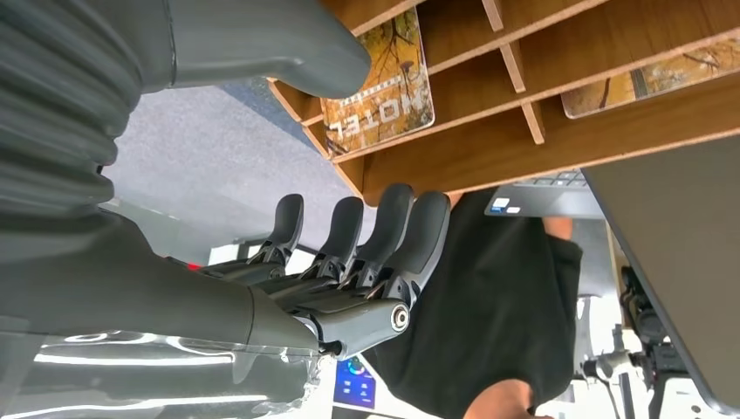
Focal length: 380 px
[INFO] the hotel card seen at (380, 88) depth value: 14.8 centimeters
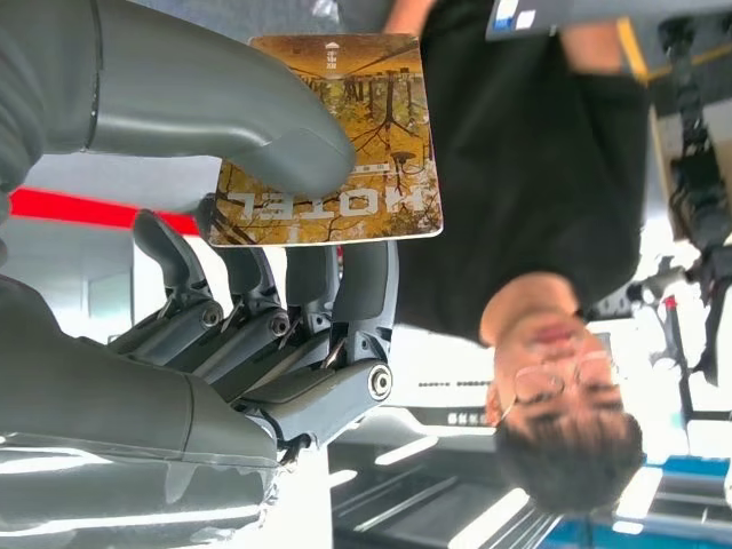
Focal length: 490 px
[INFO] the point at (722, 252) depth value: 166.1 centimeters
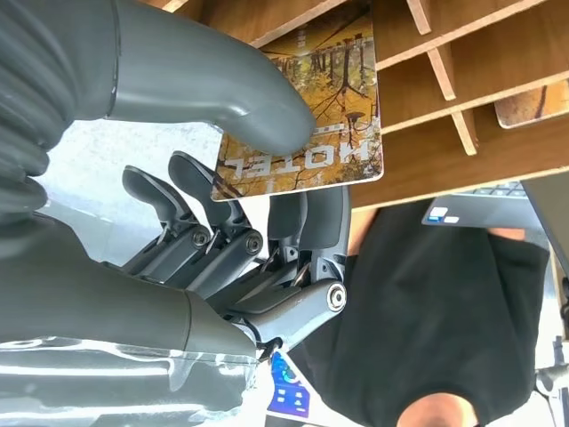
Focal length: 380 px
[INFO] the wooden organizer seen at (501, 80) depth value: 11.9 centimeters
